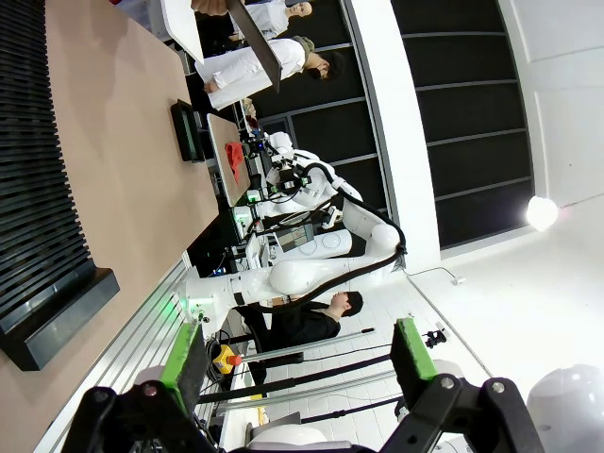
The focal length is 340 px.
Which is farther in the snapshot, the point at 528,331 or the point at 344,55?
the point at 344,55

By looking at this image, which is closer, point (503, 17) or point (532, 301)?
point (532, 301)

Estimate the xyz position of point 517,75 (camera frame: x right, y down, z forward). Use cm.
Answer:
(356.2, -258.3, 441.8)

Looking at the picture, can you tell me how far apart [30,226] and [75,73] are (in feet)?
0.938

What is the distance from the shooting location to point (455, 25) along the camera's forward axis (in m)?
4.150

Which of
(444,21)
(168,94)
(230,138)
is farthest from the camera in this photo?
(444,21)

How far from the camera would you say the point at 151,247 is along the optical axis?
587 mm

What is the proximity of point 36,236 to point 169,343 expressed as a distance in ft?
2.156

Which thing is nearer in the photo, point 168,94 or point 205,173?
point 168,94

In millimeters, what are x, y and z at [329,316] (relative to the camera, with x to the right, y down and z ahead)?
(227, 681, 2680)

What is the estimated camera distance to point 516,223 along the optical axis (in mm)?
5101

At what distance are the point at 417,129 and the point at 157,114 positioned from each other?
431.3 centimetres

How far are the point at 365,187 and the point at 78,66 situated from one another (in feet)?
15.359

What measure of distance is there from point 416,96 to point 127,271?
15.343ft

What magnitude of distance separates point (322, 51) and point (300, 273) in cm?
421.5

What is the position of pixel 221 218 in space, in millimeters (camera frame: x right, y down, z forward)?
(-488, -81, 2041)

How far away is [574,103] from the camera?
3434 mm

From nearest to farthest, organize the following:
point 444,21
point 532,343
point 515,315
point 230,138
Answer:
point 230,138
point 532,343
point 515,315
point 444,21

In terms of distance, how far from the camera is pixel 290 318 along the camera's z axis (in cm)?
259.4

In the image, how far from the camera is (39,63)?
0.282m

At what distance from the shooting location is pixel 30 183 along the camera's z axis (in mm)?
267

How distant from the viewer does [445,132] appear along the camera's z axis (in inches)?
181.31

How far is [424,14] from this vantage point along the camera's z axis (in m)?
4.085
